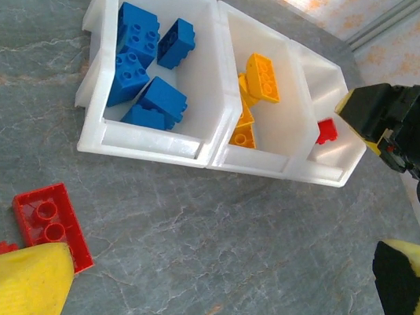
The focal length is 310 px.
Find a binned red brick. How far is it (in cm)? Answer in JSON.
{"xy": [325, 130], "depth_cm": 43.3}
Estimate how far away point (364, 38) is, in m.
0.79
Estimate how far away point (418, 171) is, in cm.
33.4
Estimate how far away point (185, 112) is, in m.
0.33
